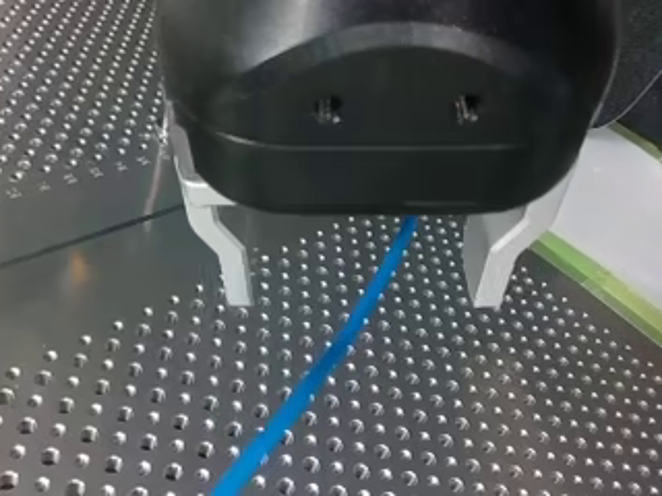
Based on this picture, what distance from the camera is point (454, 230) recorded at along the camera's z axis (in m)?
0.549

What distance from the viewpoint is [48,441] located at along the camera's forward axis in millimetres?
290

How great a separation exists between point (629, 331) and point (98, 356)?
0.417 m

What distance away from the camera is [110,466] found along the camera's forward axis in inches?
11.62

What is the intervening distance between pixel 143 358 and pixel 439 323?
212 mm

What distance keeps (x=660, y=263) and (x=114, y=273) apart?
1.727ft

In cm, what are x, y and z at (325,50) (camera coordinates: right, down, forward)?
(-0.1, -2.3, 7.3)

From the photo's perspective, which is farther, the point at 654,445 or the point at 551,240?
the point at 551,240

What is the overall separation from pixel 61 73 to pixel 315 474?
0.395m

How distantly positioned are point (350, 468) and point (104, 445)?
5.01 inches

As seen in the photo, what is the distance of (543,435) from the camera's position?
0.404m

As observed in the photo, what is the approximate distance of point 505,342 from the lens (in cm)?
46.0

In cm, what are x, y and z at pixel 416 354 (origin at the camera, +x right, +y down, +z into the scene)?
(5.7, 7.1, 41.8)

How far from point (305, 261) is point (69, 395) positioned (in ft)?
0.624

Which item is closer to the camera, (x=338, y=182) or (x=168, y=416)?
(x=338, y=182)

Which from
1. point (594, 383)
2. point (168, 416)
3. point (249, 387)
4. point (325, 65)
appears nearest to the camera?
point (325, 65)

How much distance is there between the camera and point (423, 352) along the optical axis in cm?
42.1

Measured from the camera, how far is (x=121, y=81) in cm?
54.5

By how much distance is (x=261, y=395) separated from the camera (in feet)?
1.149

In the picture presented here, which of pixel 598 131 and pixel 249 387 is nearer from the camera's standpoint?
pixel 249 387

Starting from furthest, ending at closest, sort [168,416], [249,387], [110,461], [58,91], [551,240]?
[551,240] → [58,91] → [249,387] → [168,416] → [110,461]

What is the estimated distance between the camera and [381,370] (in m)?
0.396

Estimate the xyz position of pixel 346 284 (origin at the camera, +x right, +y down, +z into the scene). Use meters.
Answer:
(0.011, 0.026, 0.447)
